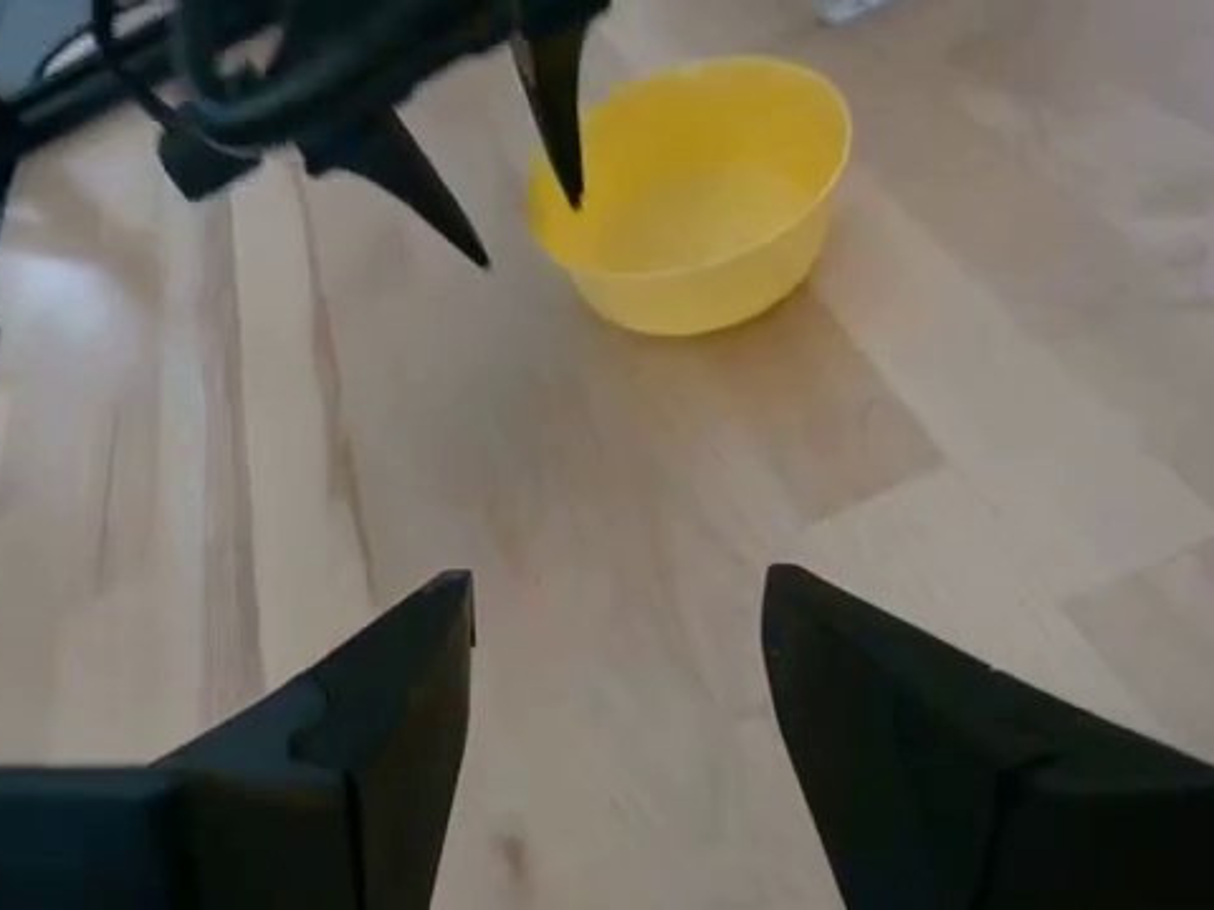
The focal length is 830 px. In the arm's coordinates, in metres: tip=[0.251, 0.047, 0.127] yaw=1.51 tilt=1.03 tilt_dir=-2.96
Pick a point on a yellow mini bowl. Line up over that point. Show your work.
Yellow mini bowl: pixel (717, 140)
Spot straight below the gripper: (770, 819)
Error right in the picture ≈ 0.023 m (measured parallel to the ground, though from here the point appears left of the landing spot)
Error up in the picture ≈ 0.257 m
Picture right, in the arm's axes = (cos(yaw), sin(yaw)) = (cos(1.51), sin(1.51)) = (0.061, 0.998)
Picture up, in the arm's axes = (-sin(yaw), cos(yaw)) = (-0.998, 0.061)
Move = error right × picture right + error up × picture up = 0.023 × (0.061, 0.998) + 0.257 × (-0.998, 0.061) = (-0.255, 0.039) m
New position = tip + move = (0.251, 0.047) + (-0.255, 0.039) = (-0.004, 0.086) m
Distance to move = √((-0.255)² + 0.039²) = 0.258 m
Already lined up (within 0.02 m)? 0.258 ≥ 0.02, so no
